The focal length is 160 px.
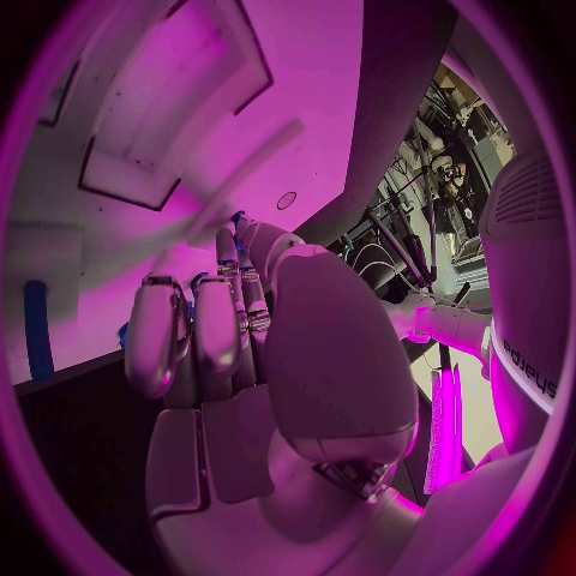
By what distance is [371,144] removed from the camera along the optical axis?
0.157 meters

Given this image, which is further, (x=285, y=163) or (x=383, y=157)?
(x=383, y=157)

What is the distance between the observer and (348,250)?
125.5 cm

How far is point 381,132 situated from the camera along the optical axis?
14.1 cm

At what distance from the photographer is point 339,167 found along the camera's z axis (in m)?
0.167

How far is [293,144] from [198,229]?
88mm

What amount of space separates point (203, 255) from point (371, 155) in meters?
0.241

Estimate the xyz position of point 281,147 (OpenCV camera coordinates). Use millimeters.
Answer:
(-1, -77, 95)

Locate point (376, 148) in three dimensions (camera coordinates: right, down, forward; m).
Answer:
(0.126, -0.152, 0.168)

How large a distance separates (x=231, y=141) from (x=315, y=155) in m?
0.083

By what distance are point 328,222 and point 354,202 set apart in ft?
0.239

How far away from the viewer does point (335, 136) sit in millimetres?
116

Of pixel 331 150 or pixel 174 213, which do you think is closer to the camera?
pixel 174 213

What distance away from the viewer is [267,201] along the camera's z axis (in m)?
0.140

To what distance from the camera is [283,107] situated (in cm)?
7.3

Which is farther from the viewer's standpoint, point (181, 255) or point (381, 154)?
point (381, 154)

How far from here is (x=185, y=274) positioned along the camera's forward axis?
0.494 ft
